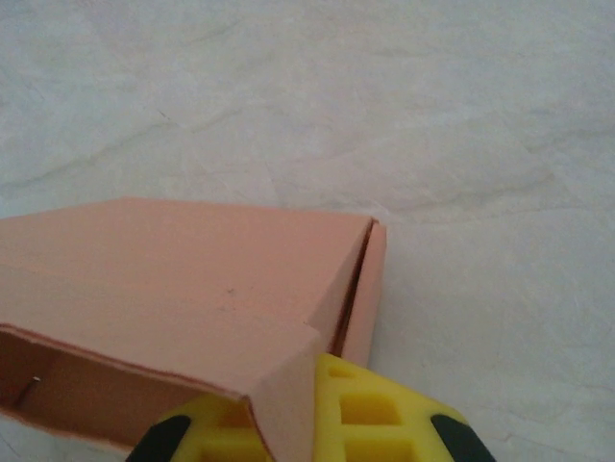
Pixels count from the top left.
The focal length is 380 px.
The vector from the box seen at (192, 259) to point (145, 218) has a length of 2.4 in.
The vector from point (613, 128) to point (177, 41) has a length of 14.5 in.
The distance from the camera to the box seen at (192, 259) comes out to 4.8 in.
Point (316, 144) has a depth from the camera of 10.1 in.
